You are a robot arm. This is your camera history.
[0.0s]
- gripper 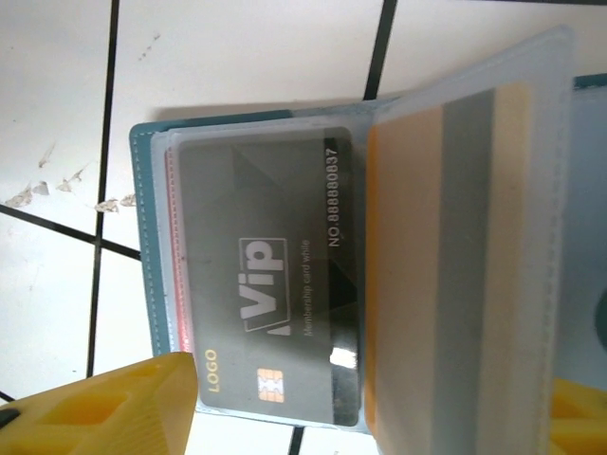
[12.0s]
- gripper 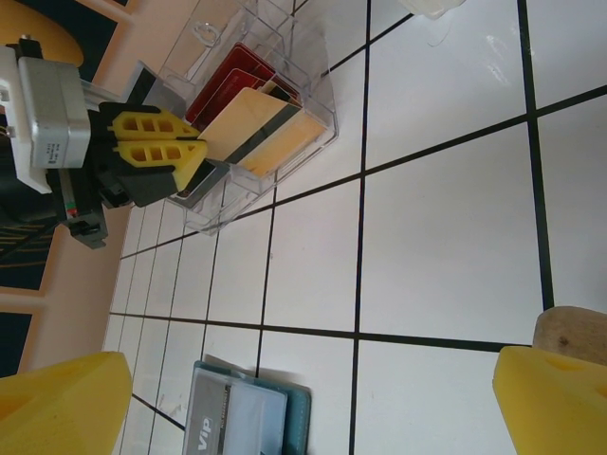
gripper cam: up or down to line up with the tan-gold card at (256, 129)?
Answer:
Up.
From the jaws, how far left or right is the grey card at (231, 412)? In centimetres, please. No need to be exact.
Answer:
6 cm to the left.
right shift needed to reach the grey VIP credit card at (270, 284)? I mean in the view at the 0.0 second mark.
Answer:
No.
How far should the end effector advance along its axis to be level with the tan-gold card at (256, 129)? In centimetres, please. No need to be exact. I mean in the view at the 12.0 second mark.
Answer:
21 cm.
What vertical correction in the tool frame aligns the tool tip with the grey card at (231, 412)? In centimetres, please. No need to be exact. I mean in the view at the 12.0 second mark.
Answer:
17 cm down.
